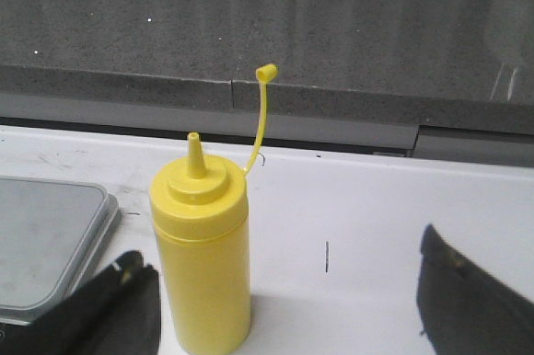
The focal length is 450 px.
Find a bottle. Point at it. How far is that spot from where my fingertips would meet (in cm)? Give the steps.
Where the fingertips would meet: pixel (287, 280), depth ≈ 11.7 cm
Bottle: pixel (198, 193), depth ≈ 26.5 cm
Forward = object depth − fingertip depth = 26.5 − 11.7 = 14.8 cm
Right of the fingertips ≈ -4.8 cm
Down from the fingertips ≈ -1.0 cm
Total distance = √(forward² + right² + down²) = √(14.8² + (-4.8)² + (-1.0)²) = 15.6 cm
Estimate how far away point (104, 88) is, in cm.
53.7
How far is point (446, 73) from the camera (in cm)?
54.1
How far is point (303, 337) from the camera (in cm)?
37.6
